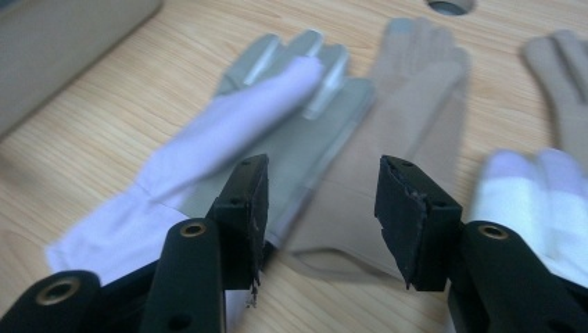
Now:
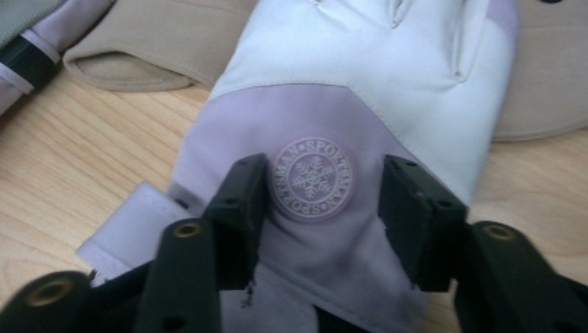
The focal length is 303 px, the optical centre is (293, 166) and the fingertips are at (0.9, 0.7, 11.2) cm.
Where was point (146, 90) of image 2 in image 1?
[355, 282]
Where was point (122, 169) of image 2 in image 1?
out of view
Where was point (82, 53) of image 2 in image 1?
[299, 248]
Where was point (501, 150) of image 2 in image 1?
out of view
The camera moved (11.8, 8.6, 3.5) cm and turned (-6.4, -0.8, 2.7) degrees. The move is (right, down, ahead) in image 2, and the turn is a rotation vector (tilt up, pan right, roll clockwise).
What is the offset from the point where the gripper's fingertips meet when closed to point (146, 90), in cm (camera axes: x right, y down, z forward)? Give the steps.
Match in image 1: (355, 282)
Lens distortion: small
With the camera's turn undone = (355, 282) rotated by (6.4, 0.8, -2.7) degrees = (362, 242)
Parallax in x = 362 − 146 = 216 px
Pixels from centre = 362 − 293 = 69 px
Depth = (focal length × move right − pixels from centre × move ahead) / parallax = (303 × 11.8 − 69 × 3.5) / 216 = (3575.4 − 241.5) / 216 = 3333.9 / 216 = 15.4 cm
Right of the camera = (x − centre x) × depth / focal length = (146 − 293) × 15.4 / 303 = -7.5 cm
Down from the camera = (y − centre y) × depth / focal length = (90 − 166) × 15.4 / 303 = -3.9 cm
From the fingertips = (right, down, depth) − fingertips = (-7.5, -3.9, 15.4) − (0.9, 0.7, 11.2) = (-8.4, -4.6, 4.2) cm
Between the fingers? no
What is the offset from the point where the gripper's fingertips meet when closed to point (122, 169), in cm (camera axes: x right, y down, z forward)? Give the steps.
Match in image 1: out of view, so can't triangulate
Depth by eye ≈ 13.8 cm
Right of the camera = (x − centre x) × depth / focal length = (122 − 293) × 13.8 / 303 = -7.8 cm
Down from the camera = (y − centre y) × depth / focal length = (169 − 166) × 13.8 / 303 = 0.1 cm
From the fingertips = (right, down, depth) − fingertips = (-7.8, 0.1, 13.8) − (0.9, 0.7, 11.2) = (-8.7, -0.6, 2.6) cm
Between the fingers? no
